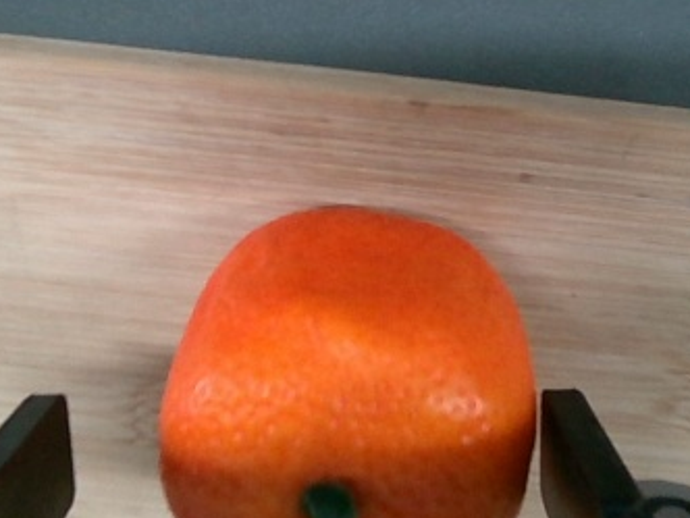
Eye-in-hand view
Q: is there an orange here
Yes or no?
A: yes
